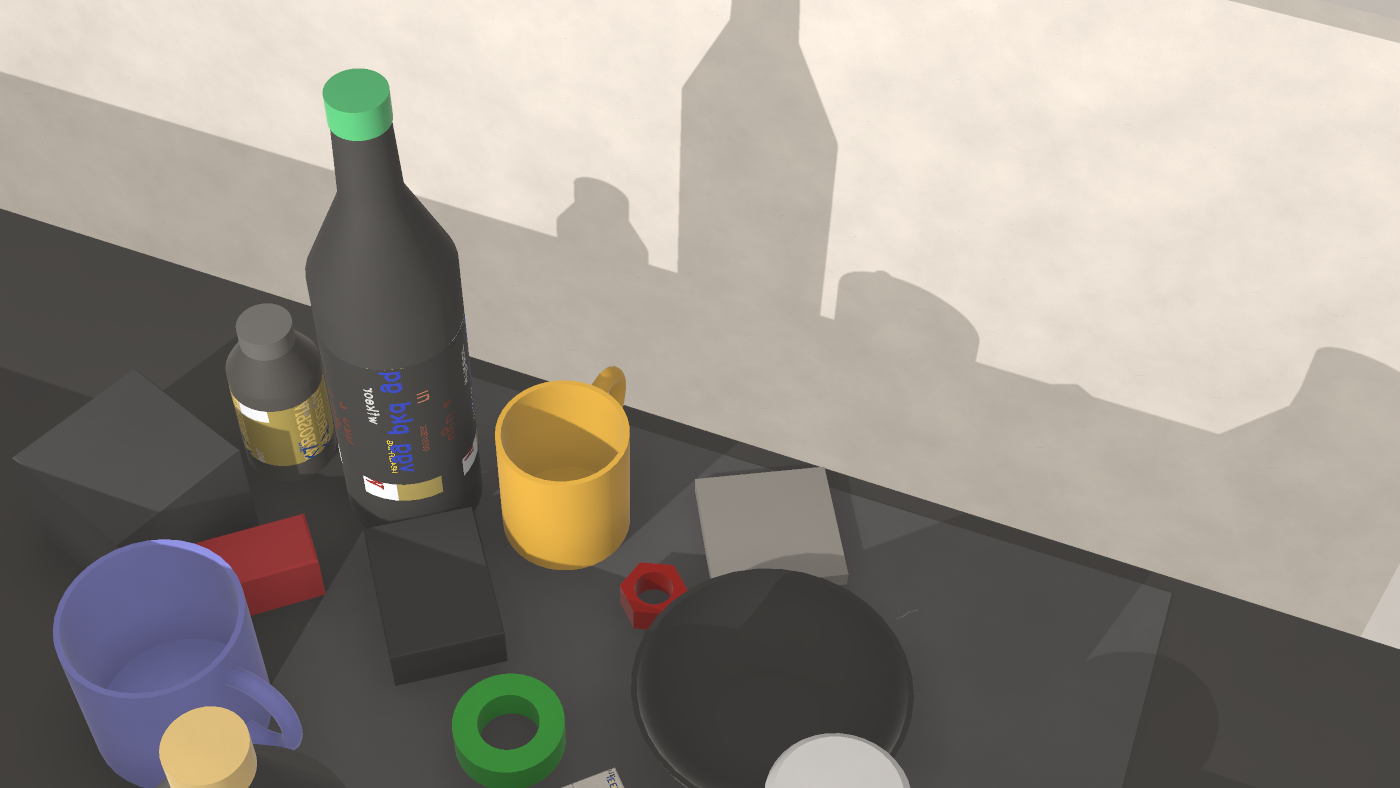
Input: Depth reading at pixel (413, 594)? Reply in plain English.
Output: The distance from the camera to pixel (413, 594) is 102 centimeters.
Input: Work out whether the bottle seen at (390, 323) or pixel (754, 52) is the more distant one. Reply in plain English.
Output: Checking the bottle seen at (390, 323) against pixel (754, 52), the farther from the camera turns out to be pixel (754, 52).
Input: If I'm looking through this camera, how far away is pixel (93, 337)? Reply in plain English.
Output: The distance between the camera and pixel (93, 337) comes out to 117 centimeters.
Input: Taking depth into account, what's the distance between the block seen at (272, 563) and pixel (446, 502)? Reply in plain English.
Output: A string stretched from the block seen at (272, 563) to pixel (446, 502) would measure 10 centimeters.
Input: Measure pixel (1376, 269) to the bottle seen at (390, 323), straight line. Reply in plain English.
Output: The bottle seen at (390, 323) lies at a distance from pixel (1376, 269) of about 63 centimeters.
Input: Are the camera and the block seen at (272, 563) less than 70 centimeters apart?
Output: no
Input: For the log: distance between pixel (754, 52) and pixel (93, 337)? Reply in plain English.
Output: The direct distance between pixel (754, 52) and pixel (93, 337) works out to 45 centimeters.
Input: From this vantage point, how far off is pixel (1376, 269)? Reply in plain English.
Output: The range from the camera to pixel (1376, 269) is 120 centimeters.
